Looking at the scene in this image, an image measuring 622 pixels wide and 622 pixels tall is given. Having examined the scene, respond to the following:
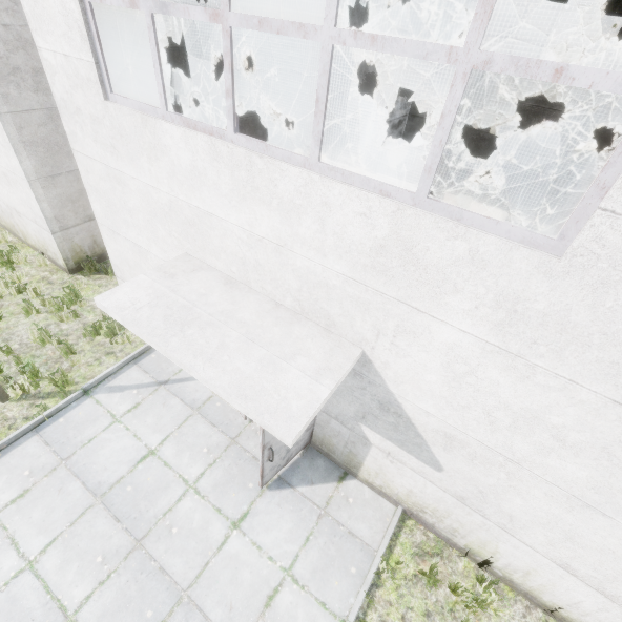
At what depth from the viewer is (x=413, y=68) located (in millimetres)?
15195

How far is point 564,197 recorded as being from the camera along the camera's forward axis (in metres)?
15.4

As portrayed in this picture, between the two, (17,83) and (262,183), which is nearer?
(262,183)

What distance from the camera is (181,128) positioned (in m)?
3.97

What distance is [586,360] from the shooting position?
2.79 metres

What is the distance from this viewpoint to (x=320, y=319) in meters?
4.33

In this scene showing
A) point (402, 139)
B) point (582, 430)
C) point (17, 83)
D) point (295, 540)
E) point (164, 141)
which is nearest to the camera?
point (582, 430)

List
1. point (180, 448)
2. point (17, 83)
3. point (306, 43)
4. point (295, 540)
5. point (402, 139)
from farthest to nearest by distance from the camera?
point (402, 139), point (306, 43), point (17, 83), point (180, 448), point (295, 540)

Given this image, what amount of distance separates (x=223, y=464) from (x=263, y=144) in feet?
17.0

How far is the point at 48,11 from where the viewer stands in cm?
419

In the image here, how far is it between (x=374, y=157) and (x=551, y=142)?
7.43m

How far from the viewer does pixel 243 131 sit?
840cm

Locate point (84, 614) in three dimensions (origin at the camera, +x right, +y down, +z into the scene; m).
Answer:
(-2.95, 3.95, 4.30)

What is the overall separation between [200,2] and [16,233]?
337 inches

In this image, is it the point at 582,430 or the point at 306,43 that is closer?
the point at 582,430

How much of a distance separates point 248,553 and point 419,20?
60.2 ft

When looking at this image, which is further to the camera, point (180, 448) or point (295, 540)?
point (180, 448)

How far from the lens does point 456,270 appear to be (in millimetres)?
3000

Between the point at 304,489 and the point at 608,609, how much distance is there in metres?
4.11

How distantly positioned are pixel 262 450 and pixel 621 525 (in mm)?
3980

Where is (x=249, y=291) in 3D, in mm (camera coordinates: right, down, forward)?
(-874, -273, 4751)

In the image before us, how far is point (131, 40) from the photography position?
5.50m

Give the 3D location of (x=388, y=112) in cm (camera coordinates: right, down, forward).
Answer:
(342, -879, 1504)
